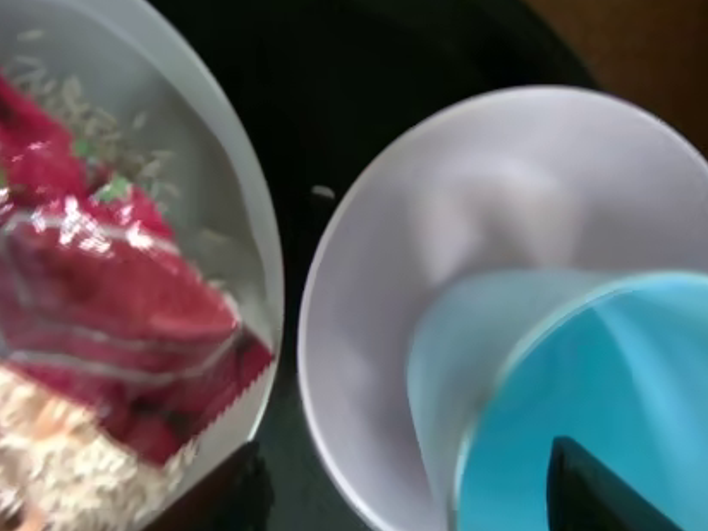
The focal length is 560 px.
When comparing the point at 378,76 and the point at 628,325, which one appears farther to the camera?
the point at 378,76

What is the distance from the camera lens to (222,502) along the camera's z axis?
74 millimetres

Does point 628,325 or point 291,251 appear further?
point 291,251

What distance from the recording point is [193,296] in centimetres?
14.5

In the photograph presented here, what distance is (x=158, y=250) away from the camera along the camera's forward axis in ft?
0.466

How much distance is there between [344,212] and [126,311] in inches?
2.39

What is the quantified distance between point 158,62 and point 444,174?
0.266 ft

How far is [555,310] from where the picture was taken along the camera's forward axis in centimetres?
8.9

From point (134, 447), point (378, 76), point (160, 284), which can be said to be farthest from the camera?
point (378, 76)

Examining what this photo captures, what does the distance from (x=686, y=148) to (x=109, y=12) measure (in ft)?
0.471

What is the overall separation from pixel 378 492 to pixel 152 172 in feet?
0.339

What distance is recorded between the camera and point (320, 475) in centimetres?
17.6

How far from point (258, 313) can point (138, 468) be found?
2.34 inches

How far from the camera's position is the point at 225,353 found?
0.143m

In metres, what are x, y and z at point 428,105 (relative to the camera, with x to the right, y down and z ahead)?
(0.023, -0.049, 0.171)

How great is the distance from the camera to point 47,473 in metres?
0.159

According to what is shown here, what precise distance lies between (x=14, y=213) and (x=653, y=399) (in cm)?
15.8

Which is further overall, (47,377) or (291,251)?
(291,251)

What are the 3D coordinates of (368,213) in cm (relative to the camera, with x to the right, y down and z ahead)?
(0.4, -1.2, 13.6)

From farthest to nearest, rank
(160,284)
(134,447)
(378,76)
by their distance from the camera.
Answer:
(378,76)
(160,284)
(134,447)

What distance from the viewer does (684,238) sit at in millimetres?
143

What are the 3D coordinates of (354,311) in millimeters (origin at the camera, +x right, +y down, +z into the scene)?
(1, 12, 149)

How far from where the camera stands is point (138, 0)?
5.36 inches
